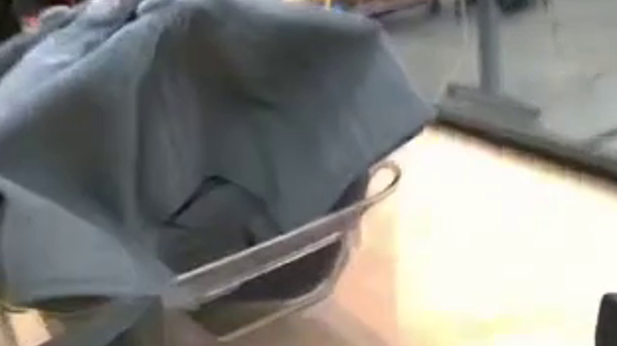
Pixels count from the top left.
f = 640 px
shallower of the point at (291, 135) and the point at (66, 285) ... point at (66, 285)
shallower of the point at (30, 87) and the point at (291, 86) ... point at (30, 87)
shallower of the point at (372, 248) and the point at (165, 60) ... point at (165, 60)
